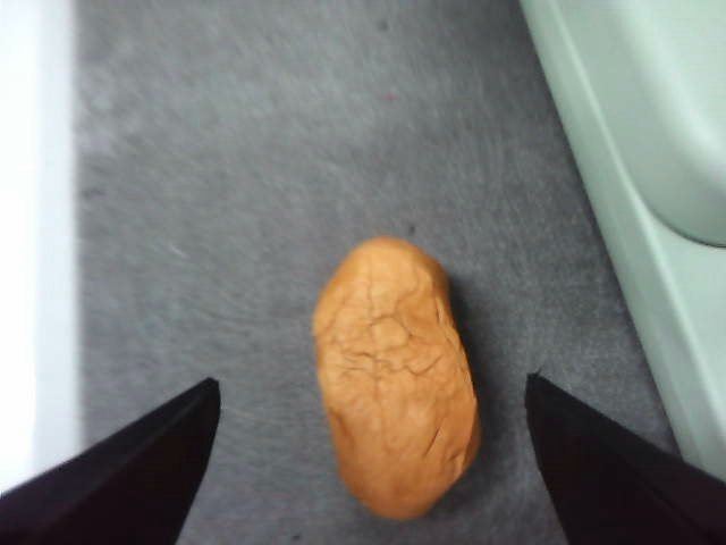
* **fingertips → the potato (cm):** 3.2
